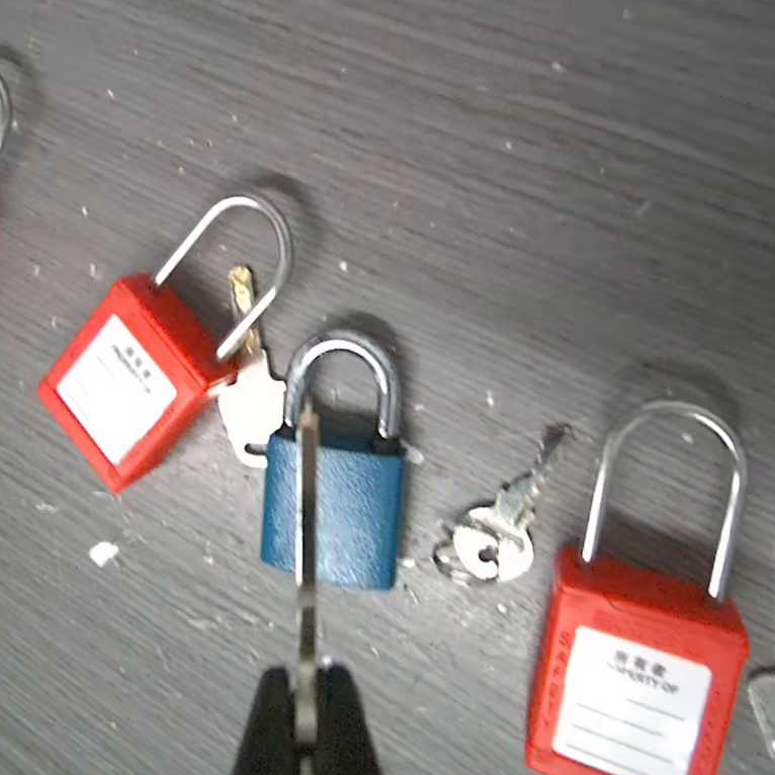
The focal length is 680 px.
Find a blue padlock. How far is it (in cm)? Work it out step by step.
Pixel: (358, 468)
Edges: (266, 453), (405, 462)
Span in the image = sqrt((405 - 266)**2 + (462 - 453)**2) = 139 px
Real span ~ 3.7 cm
Depth = focal length * real span / span in the image = 680 * 3.7 / 139 = 18.1 cm
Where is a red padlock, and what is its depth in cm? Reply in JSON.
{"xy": [634, 696], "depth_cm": 14.9}
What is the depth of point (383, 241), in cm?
17.9
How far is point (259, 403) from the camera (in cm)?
19.4
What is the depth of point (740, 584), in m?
0.159
